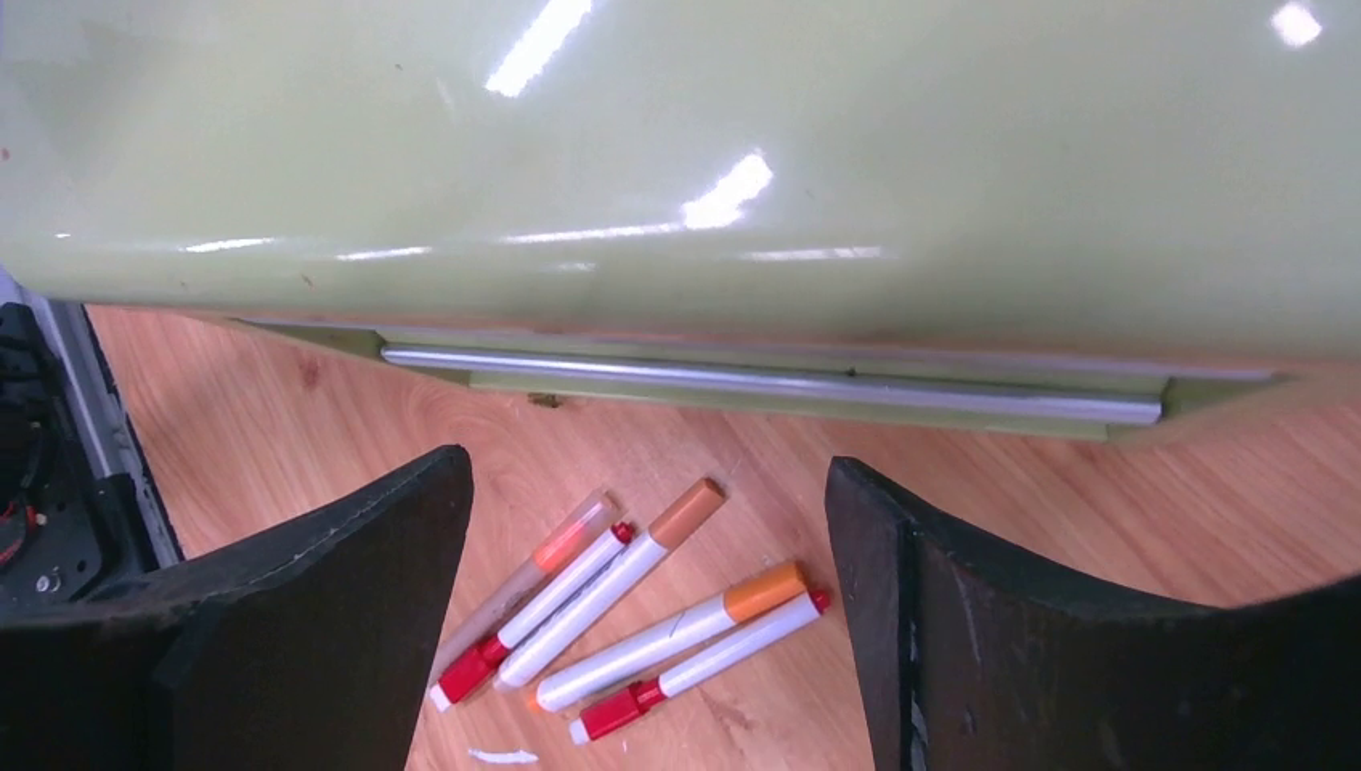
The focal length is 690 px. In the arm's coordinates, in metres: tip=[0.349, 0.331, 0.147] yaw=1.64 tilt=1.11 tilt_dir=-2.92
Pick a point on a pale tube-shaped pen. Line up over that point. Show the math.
Pale tube-shaped pen: at (697, 505)
Where the gripper would land: (759, 495)
Offset right in the image ≈ -0.023 m
Offset up in the image ≈ -0.003 m
Image right, in the arm's axes = (cos(yaw), sin(yaw)) = (cos(1.64), sin(1.64)) = (-0.069, 0.998)
Image up, in the arm's axes = (-sin(yaw), cos(yaw)) = (-0.998, -0.069)
Move = offset right × image right + offset up × image up = -0.023 × (-0.069, 0.998) + (-0.003) × (-0.998, -0.069) = (0.005, -0.023) m
Goal = tip + move = (0.349, 0.331) + (0.005, -0.023) = (0.354, 0.308) m
Distance to move = √(0.005² + (-0.023)²) = 0.024 m
Lined up before moving (within 0.02 m)? 0.024 ≥ 0.02, so no
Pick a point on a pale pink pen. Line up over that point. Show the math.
Pale pink pen: at (597, 513)
Where the gripper would land: (759, 495)
Offset right in the image ≈ -0.066 m
Offset up in the image ≈ -0.006 m
Image right, in the arm's axes = (cos(yaw), sin(yaw)) = (cos(1.64), sin(1.64)) = (-0.069, 0.998)
Image up, in the arm's axes = (-sin(yaw), cos(yaw)) = (-0.998, -0.069)
Move = offset right × image right + offset up × image up = -0.066 × (-0.069, 0.998) + (-0.006) × (-0.998, -0.069) = (0.011, -0.065) m
Goal = tip + move = (0.349, 0.331) + (0.011, -0.065) = (0.360, 0.266) m
Distance to move = √(0.011² + (-0.065)²) = 0.066 m
Lined up before moving (within 0.02 m)? 0.066 ≥ 0.02, so no
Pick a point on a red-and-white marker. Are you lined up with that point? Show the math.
Red-and-white marker: at (612, 713)
Where the gripper would land: (759, 495)
Offset right in the image ≈ -0.057 m
Offset up in the image ≈ -0.081 m
Image right, in the arm's axes = (cos(yaw), sin(yaw)) = (cos(1.64), sin(1.64)) = (-0.069, 0.998)
Image up, in the arm's axes = (-sin(yaw), cos(yaw)) = (-0.998, -0.069)
Move = offset right × image right + offset up × image up = -0.057 × (-0.069, 0.998) + (-0.081) × (-0.998, -0.069) = (0.085, -0.051) m
Goal = tip + move = (0.349, 0.331) + (0.085, -0.051) = (0.434, 0.280) m
Distance to move = √(0.085² + (-0.051)²) = 0.099 m
Lined up (within 0.02 m)? 0.099 ≥ 0.02, so no
